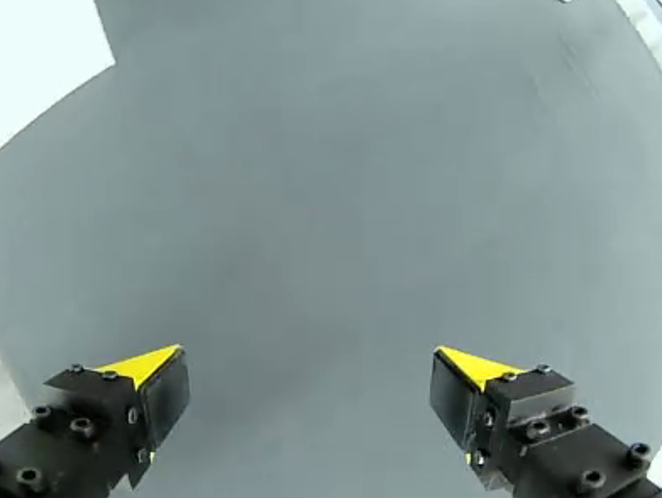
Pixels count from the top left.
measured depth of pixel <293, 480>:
288 mm
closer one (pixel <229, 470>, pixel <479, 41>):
Pixel <229, 470>
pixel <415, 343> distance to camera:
317 mm
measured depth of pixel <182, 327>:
287 mm
